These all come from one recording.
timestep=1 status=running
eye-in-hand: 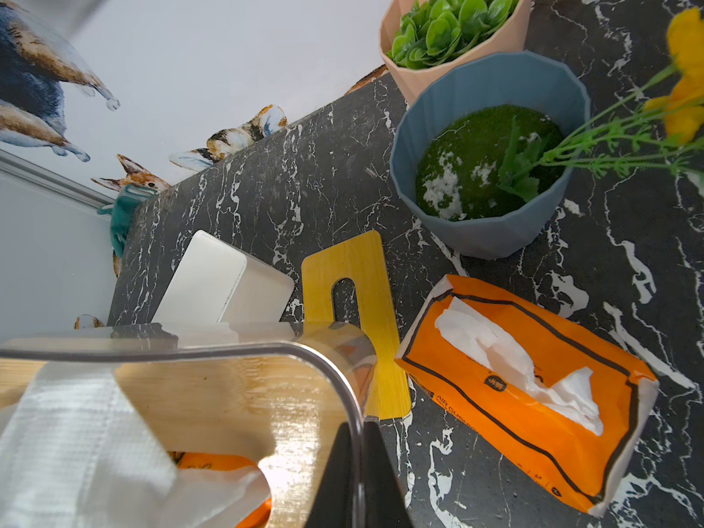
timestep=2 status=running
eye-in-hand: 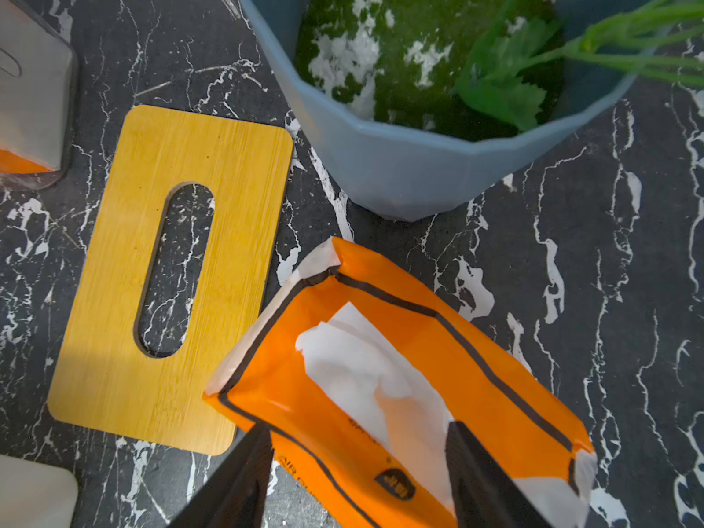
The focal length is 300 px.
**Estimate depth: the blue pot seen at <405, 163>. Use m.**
Around 0.094 metres

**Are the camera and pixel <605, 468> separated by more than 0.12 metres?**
Yes

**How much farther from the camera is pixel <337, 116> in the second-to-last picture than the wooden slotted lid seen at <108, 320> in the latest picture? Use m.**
0.287 metres

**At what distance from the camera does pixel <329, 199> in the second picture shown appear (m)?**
Around 0.210 metres

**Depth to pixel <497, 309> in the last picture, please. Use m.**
Around 0.194 metres

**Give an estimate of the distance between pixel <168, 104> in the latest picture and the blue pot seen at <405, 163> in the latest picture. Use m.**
Around 0.220 metres

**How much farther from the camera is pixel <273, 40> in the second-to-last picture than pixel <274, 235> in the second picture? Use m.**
0.247 metres

